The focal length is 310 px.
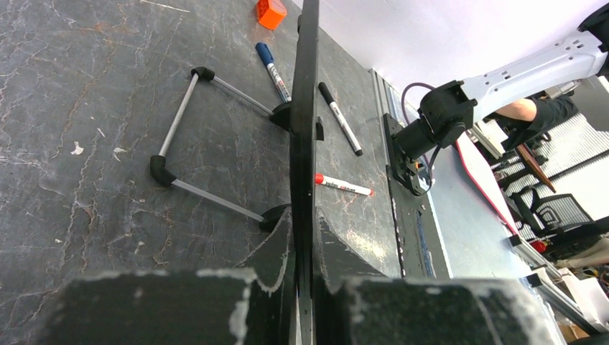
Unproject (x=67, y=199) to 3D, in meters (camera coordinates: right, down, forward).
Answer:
(-0.146, 0.015, 0.185)

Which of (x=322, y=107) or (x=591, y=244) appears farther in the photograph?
(x=591, y=244)

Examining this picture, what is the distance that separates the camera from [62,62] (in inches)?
9.07

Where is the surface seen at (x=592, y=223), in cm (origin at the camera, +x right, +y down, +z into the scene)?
(304.8, 53.7, 331.7)

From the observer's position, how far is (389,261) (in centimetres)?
38.4

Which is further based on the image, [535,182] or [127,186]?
[535,182]

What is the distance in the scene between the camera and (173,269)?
0.206m

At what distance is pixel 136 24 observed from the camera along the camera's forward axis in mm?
306

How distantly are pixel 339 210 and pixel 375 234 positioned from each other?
2.50 inches

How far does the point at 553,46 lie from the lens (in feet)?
1.581

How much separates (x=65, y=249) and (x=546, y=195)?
175.60 inches

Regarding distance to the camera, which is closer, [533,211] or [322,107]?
[322,107]

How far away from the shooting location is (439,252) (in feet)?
1.614

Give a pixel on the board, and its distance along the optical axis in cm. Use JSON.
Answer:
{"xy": [305, 108], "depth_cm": 9.0}

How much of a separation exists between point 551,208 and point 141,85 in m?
4.349

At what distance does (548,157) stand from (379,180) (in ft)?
15.060

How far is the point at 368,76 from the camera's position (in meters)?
0.755

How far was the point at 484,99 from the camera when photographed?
1.624 ft
